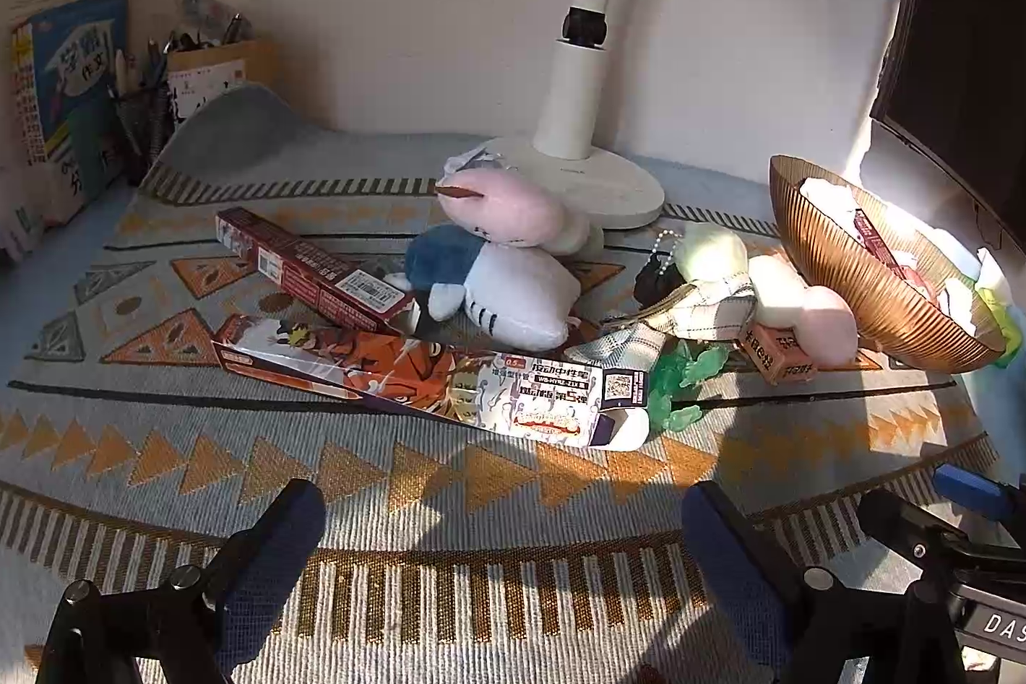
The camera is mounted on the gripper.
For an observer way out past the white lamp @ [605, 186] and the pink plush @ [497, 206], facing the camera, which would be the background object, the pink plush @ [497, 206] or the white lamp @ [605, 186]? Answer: the pink plush
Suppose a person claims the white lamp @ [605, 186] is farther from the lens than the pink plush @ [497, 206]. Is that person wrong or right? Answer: right
